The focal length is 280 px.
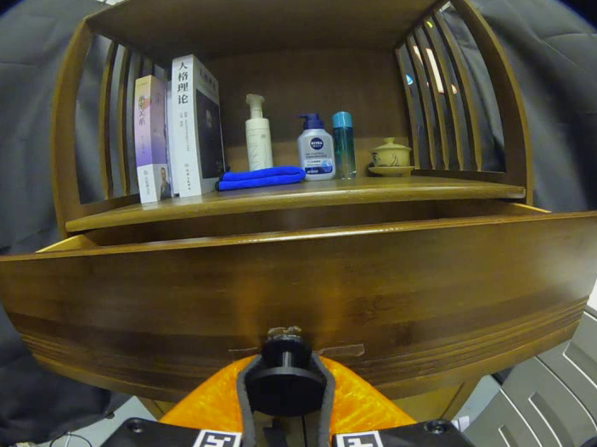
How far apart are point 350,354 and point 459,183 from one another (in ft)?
0.872

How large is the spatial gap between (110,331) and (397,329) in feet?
0.598

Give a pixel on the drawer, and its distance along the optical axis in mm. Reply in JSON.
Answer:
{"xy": [295, 289], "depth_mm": 136}

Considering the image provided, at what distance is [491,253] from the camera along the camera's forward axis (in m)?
0.134

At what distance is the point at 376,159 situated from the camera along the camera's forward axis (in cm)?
50.0

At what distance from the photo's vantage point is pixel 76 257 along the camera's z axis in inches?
5.14

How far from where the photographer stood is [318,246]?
13.1 centimetres

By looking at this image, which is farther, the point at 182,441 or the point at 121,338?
the point at 121,338

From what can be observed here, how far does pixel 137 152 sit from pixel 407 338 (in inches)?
16.91

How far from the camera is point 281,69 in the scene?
542 mm

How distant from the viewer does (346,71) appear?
1.772 feet

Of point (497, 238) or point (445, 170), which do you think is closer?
point (497, 238)

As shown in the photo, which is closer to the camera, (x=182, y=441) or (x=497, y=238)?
(x=182, y=441)

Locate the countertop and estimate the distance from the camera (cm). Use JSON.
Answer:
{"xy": [295, 192], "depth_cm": 27.3}

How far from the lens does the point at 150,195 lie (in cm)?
37.7

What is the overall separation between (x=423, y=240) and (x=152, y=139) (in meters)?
0.397

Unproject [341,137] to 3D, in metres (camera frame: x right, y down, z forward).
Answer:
(0.078, -0.179, 0.479)

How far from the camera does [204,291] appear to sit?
0.136 metres

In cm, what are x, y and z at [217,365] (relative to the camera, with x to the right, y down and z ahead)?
(-4.9, 9.8, 14.2)
